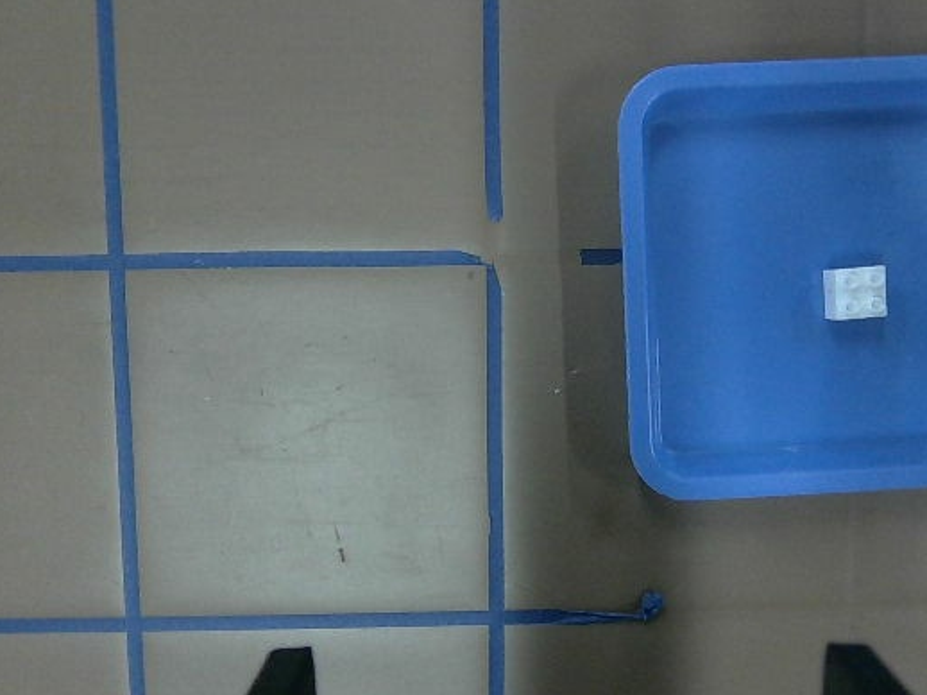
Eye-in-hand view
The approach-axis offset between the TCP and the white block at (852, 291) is 14.4 in.
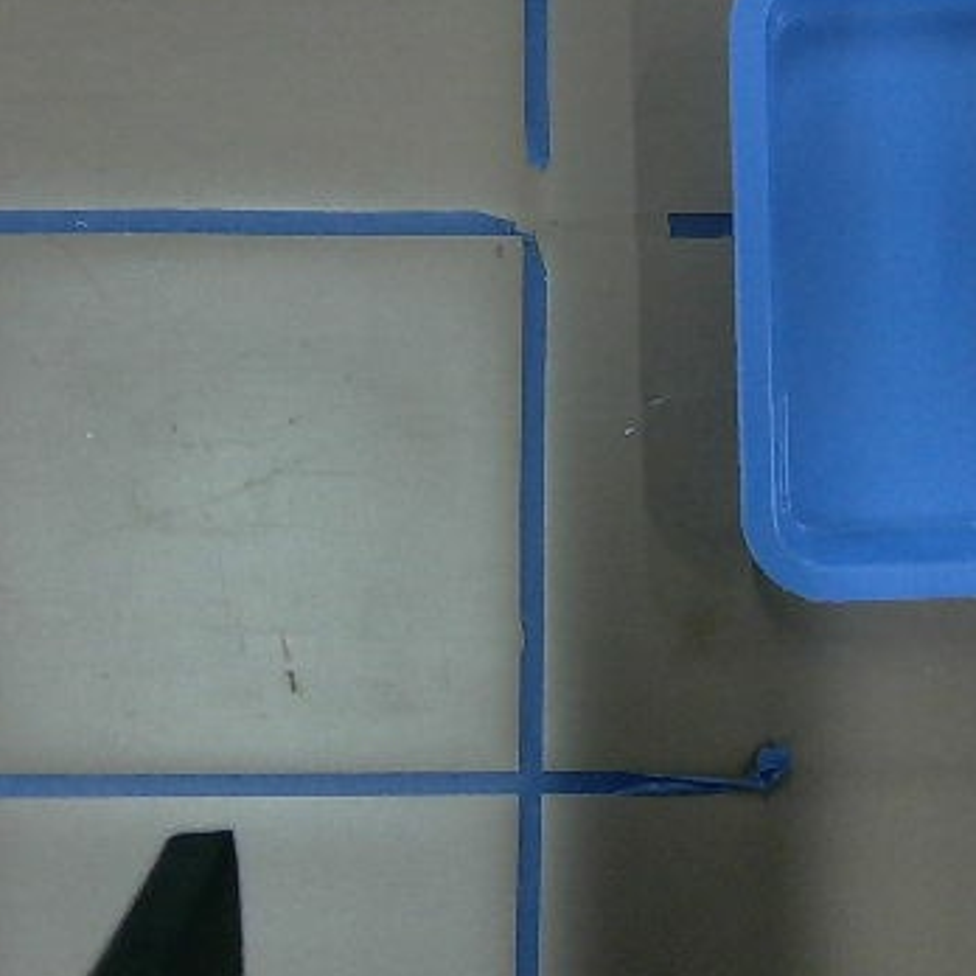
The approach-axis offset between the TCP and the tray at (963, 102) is 15.6 in.
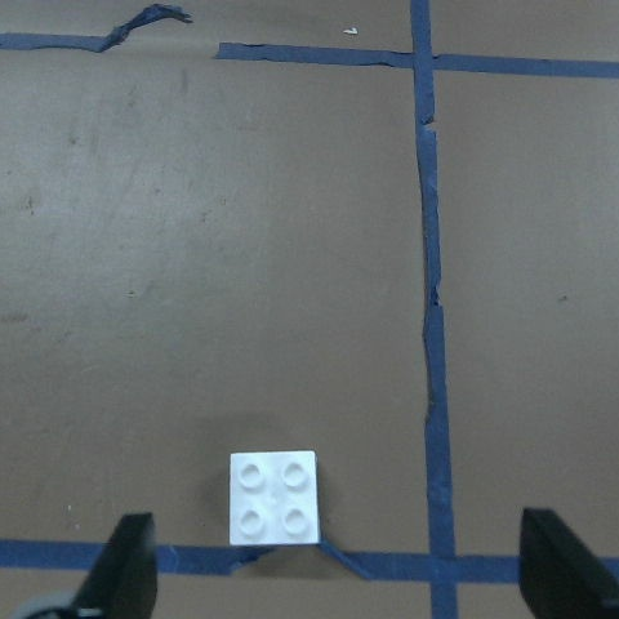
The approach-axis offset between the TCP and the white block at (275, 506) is 2.1 in.
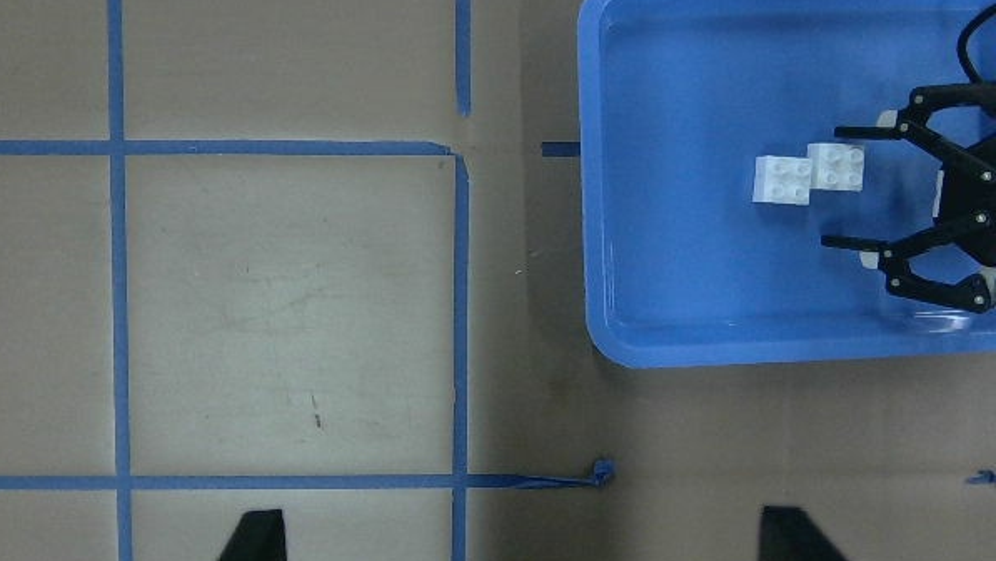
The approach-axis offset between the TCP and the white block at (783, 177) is 14.8 in.
